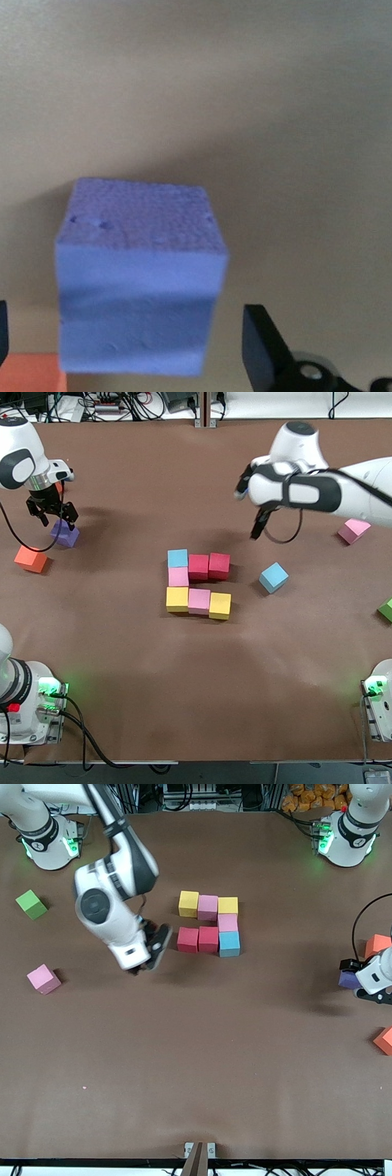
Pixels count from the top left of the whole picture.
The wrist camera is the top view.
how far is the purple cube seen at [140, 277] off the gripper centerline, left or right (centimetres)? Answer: 0.7 cm to the right
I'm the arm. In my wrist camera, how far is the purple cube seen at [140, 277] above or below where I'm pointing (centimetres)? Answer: 2.6 cm up
